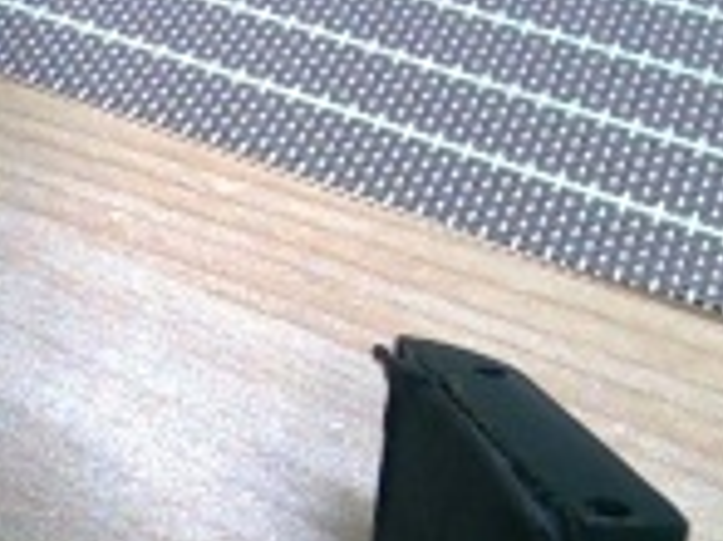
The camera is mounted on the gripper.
the spot at pixel column 543, row 376 compared to the placemat seen at column 528, row 41, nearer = The spot at pixel column 543, row 376.
line length the placemat seen at column 528, row 41 to the spot at pixel column 691, row 115 = 23 mm.
depth reading for the spot at pixel column 56, row 371 = 119 mm.
